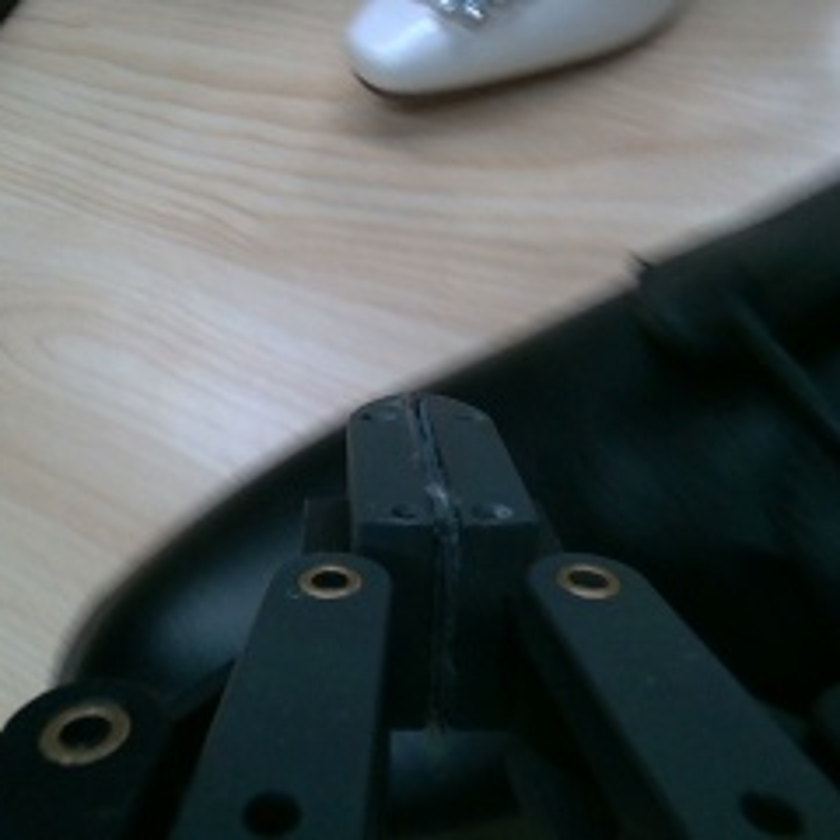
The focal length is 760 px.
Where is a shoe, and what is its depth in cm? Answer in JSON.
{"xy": [428, 43], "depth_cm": 22.6}
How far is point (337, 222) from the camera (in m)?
0.231
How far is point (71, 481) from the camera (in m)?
0.207
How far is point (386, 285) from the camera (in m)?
0.217
